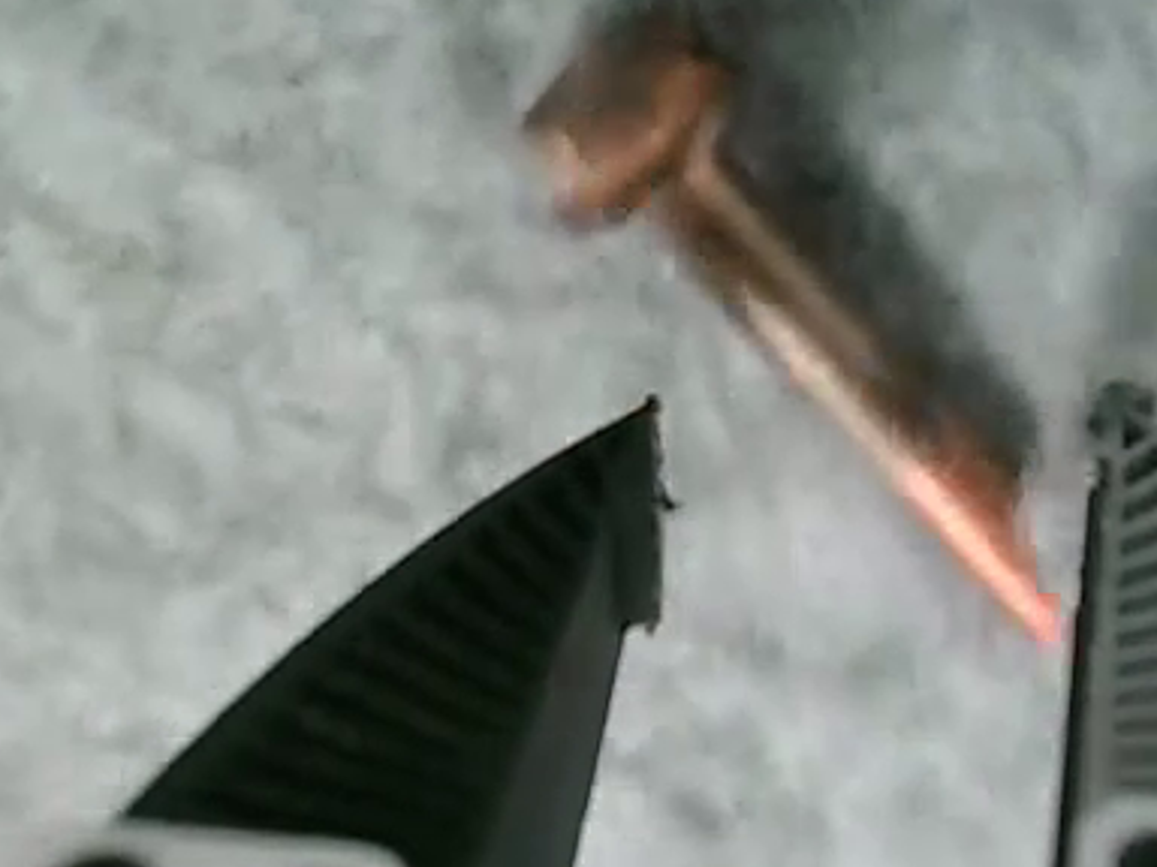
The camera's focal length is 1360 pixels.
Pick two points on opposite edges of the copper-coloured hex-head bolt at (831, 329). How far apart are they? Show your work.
Physical size ≈ 6.4 cm
Edge pixels: (568, 66), (1013, 511)
Apparent size = sqrt((1013 - 568)^2 + (511 - 66)^2) = 629 px
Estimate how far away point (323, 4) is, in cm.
12.2
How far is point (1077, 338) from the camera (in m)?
0.131
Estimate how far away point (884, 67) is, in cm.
12.1
